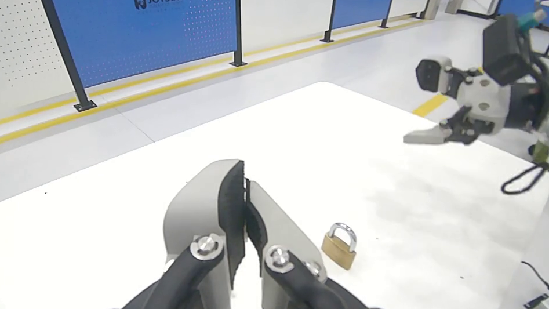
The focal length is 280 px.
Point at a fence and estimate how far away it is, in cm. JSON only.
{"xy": [17, 18], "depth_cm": 153.0}
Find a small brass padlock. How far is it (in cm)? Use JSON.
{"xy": [334, 247], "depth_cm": 35.9}
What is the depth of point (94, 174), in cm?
50.0
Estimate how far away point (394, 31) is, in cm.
381.9
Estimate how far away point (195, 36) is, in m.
2.329
